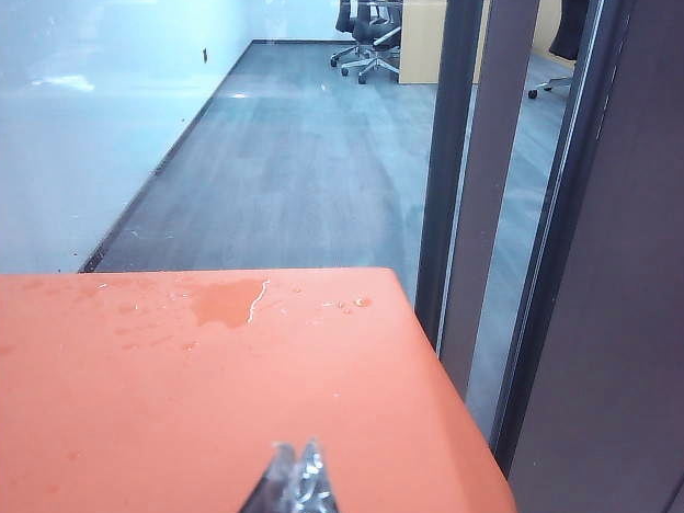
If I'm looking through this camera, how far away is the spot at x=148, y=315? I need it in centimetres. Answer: 43.9 centimetres
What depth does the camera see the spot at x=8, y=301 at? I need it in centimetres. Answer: 45.4 centimetres
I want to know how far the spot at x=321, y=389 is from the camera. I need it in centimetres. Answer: 36.4 centimetres
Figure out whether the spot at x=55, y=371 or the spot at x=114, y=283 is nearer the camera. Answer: the spot at x=55, y=371
